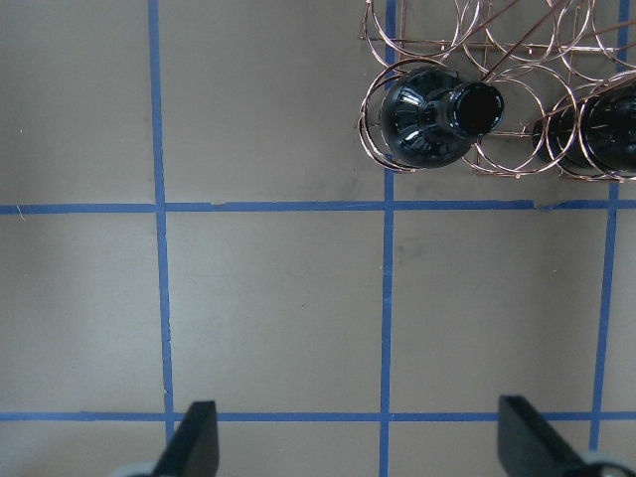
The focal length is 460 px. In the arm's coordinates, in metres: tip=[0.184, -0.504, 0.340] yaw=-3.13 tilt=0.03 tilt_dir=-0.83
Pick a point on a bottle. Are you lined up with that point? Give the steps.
Bottle: at (435, 113)
Going straight down, the gripper lands at: (339, 271)
Gap right in the picture ≈ 0.057 m
Gap up in the picture ≈ 0.125 m
Picture right, in the arm's axes = (cos(yaw), sin(yaw)) = (cos(-3.13), sin(-3.13)) = (-1.000, -0.012)
Picture up, in the arm's axes = (-sin(yaw), cos(yaw)) = (0.012, -1.000)
Move = gap right · picture right + gap up · picture up = 0.057 · (-1.000, -0.012) + 0.125 · (0.012, -1.000) = (-0.056, -0.126) m
Target = tip + move = (0.184, -0.504) + (-0.056, -0.126) = (0.128, -0.630) m
Length of the move = √((-0.056)² + (-0.126)²) = 0.138 m
Lined up (within 0.02 m)? 0.138 ≥ 0.02, so no
